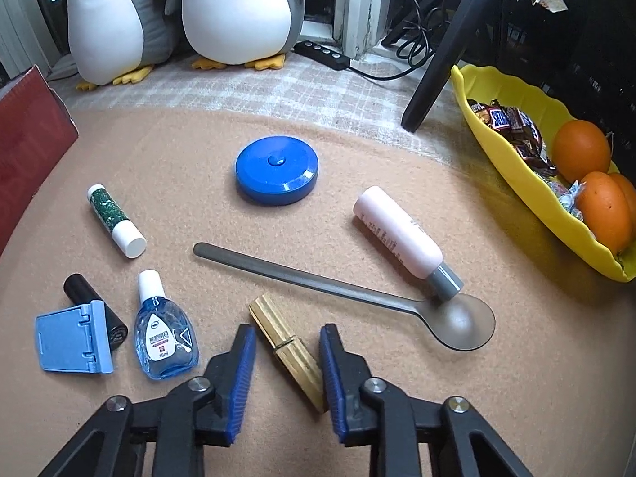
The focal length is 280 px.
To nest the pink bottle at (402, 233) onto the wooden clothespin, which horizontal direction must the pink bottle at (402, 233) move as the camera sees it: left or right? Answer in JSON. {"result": "left"}
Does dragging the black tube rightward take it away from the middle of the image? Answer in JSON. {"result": "no"}
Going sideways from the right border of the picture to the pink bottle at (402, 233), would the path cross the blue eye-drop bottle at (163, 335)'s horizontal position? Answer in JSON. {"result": "no"}
